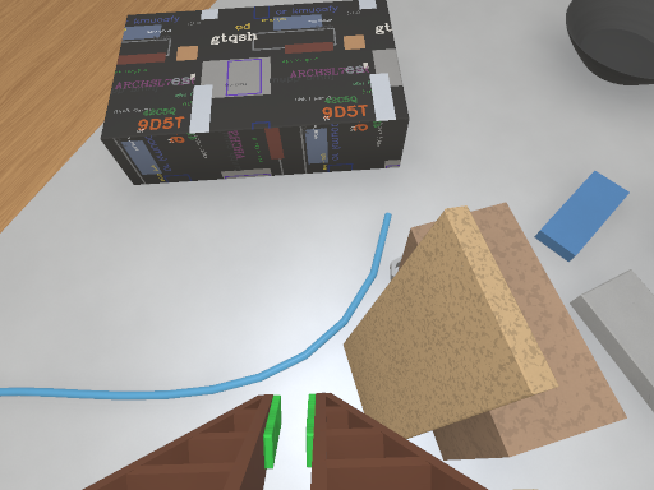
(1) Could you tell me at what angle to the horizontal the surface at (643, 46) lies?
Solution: approx. 0 deg
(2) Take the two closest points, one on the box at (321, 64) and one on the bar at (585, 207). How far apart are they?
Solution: approx. 103 mm
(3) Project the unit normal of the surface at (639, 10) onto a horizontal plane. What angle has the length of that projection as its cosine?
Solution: approx. 42 deg
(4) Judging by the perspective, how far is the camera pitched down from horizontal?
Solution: approx. 63 deg
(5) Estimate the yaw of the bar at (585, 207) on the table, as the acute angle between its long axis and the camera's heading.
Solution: approx. 49 deg
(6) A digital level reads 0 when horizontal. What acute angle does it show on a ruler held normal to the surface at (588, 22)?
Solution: approx. 44 deg
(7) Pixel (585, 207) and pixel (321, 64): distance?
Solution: approx. 201 mm
